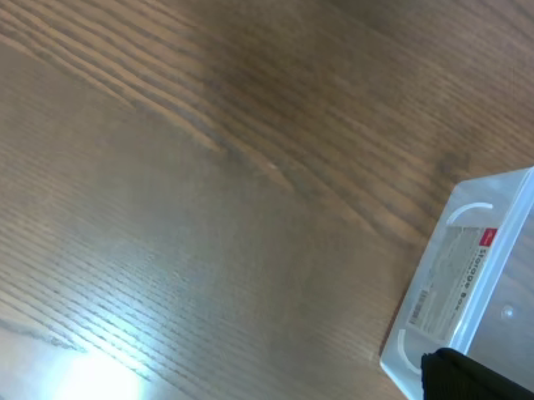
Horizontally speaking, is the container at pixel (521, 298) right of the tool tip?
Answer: Yes.
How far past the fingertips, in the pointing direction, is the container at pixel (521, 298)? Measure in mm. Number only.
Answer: 210
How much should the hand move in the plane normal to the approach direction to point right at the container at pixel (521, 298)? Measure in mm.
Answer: right: 243, then down: 136
